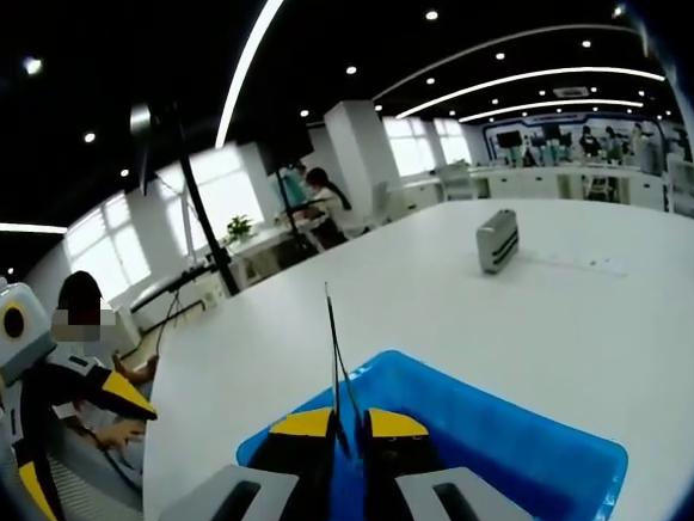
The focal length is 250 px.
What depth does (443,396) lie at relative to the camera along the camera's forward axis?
0.119 m

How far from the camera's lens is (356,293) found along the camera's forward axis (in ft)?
1.323

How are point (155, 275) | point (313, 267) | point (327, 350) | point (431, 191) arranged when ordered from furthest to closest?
point (155, 275) > point (431, 191) > point (313, 267) > point (327, 350)

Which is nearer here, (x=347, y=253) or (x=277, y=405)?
(x=277, y=405)

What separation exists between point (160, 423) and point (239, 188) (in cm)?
444.8

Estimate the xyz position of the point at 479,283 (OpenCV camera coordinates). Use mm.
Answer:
(179, 28, 307)

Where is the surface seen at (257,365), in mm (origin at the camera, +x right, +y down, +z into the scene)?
(-112, 128, 280)

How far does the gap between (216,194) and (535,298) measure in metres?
4.534

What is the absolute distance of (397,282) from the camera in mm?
395

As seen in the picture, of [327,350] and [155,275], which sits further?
[155,275]

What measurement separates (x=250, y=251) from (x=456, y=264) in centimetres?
181.4

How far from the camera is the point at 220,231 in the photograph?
154.03 inches

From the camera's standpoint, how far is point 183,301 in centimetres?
356.0

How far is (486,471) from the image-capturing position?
3.42 inches

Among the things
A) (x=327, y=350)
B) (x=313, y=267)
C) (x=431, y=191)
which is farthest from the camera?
(x=431, y=191)

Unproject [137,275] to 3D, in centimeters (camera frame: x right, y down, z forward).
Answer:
(-351.7, 13.2, 317.8)

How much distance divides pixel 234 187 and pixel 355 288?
4.308m

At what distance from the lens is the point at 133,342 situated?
278.5 centimetres

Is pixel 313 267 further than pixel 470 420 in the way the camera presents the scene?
Yes

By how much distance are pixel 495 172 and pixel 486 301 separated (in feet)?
8.304

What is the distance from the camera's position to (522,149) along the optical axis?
4.086 metres

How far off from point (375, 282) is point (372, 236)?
0.388m

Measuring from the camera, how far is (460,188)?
2.626 m
